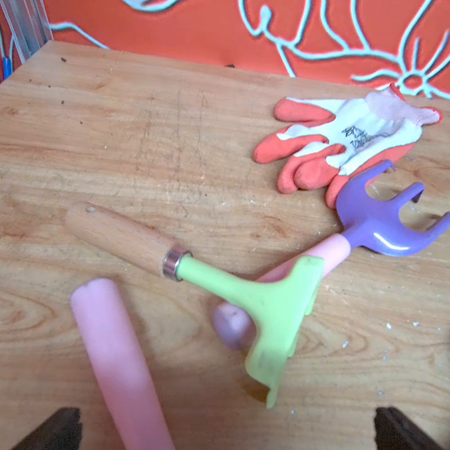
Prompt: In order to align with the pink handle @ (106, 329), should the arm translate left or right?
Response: left

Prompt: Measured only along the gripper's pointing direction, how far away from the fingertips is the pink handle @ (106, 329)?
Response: 55 mm

